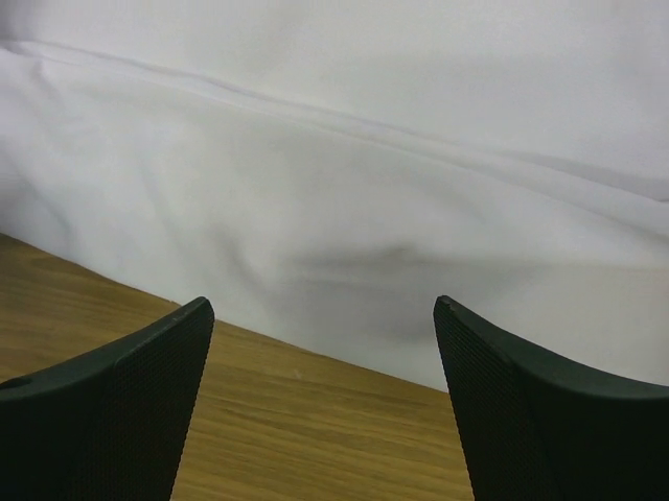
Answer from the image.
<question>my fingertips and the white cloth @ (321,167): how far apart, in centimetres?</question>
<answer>It's 6.6 centimeters.</answer>
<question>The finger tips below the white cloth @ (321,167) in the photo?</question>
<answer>Yes.</answer>
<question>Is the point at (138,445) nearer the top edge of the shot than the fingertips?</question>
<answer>No.</answer>
